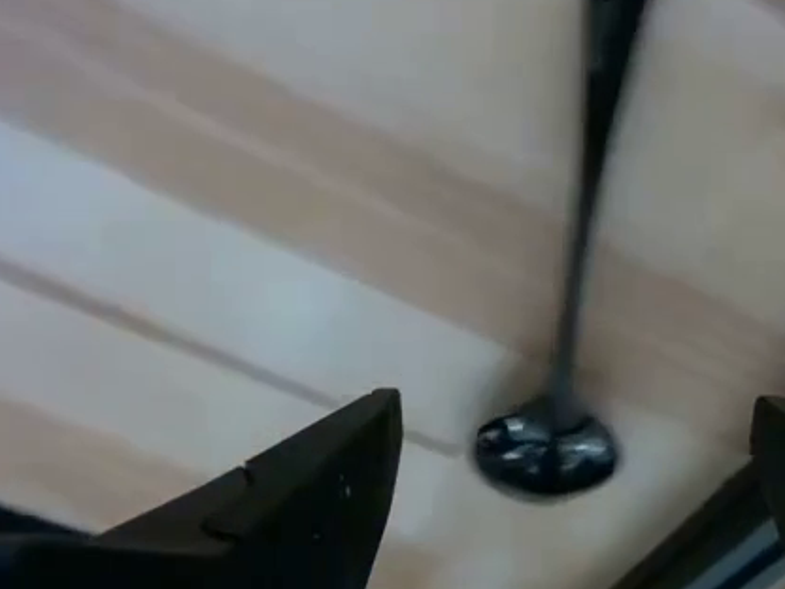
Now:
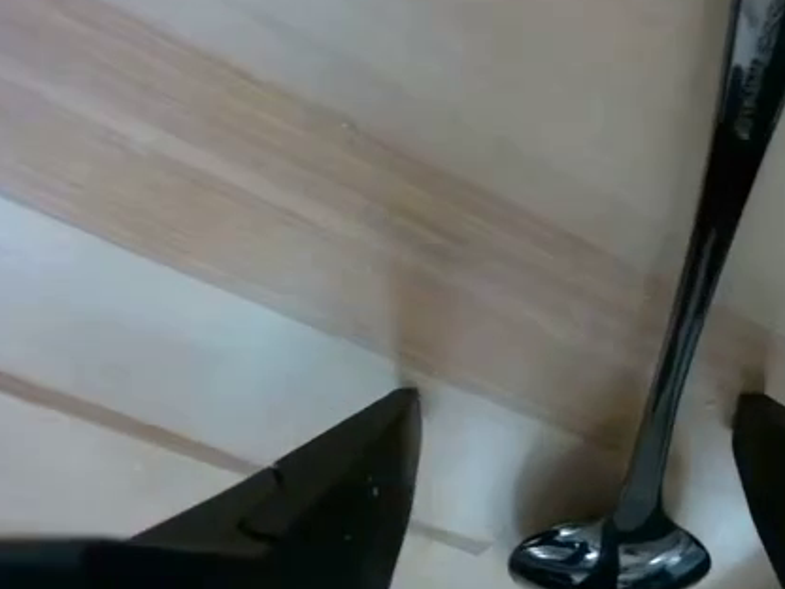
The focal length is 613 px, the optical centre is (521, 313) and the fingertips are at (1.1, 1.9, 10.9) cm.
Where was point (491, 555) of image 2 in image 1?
[462, 455]
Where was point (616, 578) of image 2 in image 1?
[559, 469]
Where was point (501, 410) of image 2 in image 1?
[457, 330]
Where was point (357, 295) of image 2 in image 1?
[340, 234]
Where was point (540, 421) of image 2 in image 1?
[487, 338]
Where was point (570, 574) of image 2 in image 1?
[520, 464]
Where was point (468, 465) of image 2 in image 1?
[438, 380]
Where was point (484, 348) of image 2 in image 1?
[439, 279]
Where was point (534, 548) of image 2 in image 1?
[492, 444]
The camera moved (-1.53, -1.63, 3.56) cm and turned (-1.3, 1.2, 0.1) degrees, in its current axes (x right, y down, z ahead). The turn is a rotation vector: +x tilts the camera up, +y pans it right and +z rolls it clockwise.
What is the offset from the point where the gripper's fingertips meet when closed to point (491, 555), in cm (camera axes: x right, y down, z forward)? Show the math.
In image 1: (462, 455)
Lens distortion: small
With the camera's turn undone = (462, 455) rotated by (1.3, -1.2, -0.1) degrees = (450, 441)
Disparity in y = 441 - 555 = -114 px
Pixels from centre = 441 - 313 = 128 px
Depth = (focal length × move down - pixels from centre × move ahead) / disparity = (613 × (-1.63) - 128 × 3.56) / (-114) = (-999.19 - 455.68) / (-114) = -1454.87 / (-114) = 12.8 cm
Right of the camera = (x - centre x) × depth / focal length = (491 - 521) × 12.8 / 613 = -0.6 cm
Down from the camera = (y - centre y) × depth / focal length = (555 - 313) × 12.8 / 613 = 5.1 cm
Offset = (right, down, depth) - fingertips = (-0.6, 5.1, 12.8) - (1.1, 1.9, 10.9) = (-1.7, 3.2, 1.9) cm
Between the fingers? no
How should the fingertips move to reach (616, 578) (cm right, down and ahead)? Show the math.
In image 1: (559, 469)
Lens distortion: small
With the camera's turn undone = (559, 469) rotated by (1.3, -1.2, -0.1) degrees = (546, 454)
Disparity in y = 454 - 578 = -124 px
Pixels from centre = 454 - 313 = 141 px
Depth = (focal length × move down - pixels from centre × move ahead) / disparity = (613 × (-1.63) - 141 × 3.56) / (-124) = (-999.19 - 501.96) / (-124) = -1501.15 / (-124) = 12.1 cm
Right of the camera = (x - centre x) × depth / focal length = (616 - 521) × 12.1 / 613 = 1.9 cm
Down from the camera = (y - centre y) × depth / focal length = (578 - 313) × 12.1 / 613 = 5.2 cm
Offset = (right, down, depth) - fingertips = (1.9, 5.2, 12.1) - (1.1, 1.9, 10.9) = (0.8, 3.3, 1.2) cm
Between the fingers? no
